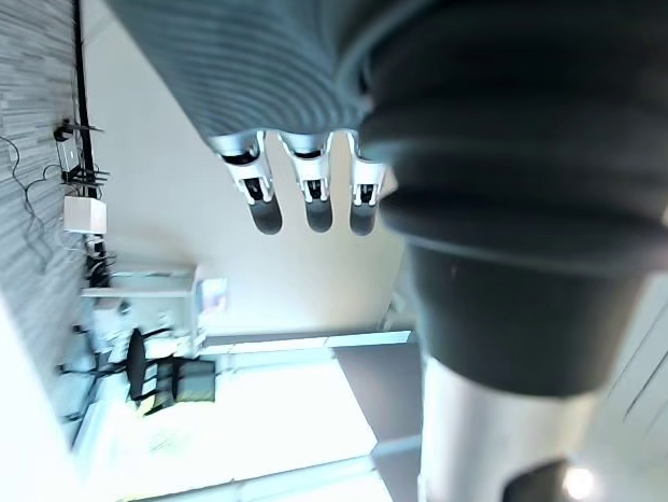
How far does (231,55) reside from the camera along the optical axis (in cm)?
7.0

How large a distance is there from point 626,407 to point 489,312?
7.053 ft

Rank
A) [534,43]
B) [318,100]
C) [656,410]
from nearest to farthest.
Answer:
[534,43]
[318,100]
[656,410]

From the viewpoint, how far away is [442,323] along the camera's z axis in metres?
0.066

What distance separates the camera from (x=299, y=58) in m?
0.069

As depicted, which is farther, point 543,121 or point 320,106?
point 320,106

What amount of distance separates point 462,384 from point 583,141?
4.8 centimetres

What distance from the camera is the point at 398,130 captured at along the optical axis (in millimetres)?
61

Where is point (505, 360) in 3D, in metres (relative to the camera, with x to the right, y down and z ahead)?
(0.032, 0.021, 0.060)

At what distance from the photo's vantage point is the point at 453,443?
0.222 ft

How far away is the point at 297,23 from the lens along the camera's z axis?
2.46 inches

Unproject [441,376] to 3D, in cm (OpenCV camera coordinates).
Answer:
(2.3, 2.7, 6.9)

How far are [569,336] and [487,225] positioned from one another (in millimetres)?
25

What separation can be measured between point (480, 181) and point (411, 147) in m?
0.014

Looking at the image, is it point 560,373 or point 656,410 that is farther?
point 656,410

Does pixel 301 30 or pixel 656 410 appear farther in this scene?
pixel 656 410

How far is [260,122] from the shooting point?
8.7 centimetres

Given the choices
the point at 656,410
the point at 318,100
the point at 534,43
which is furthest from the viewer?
the point at 656,410

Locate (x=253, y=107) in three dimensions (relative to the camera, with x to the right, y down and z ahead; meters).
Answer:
(-0.020, -0.035, 0.082)

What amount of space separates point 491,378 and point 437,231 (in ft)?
0.100

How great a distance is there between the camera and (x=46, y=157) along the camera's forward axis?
156.4 centimetres

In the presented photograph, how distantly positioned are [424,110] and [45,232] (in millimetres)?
2126

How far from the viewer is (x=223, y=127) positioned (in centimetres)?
9.0
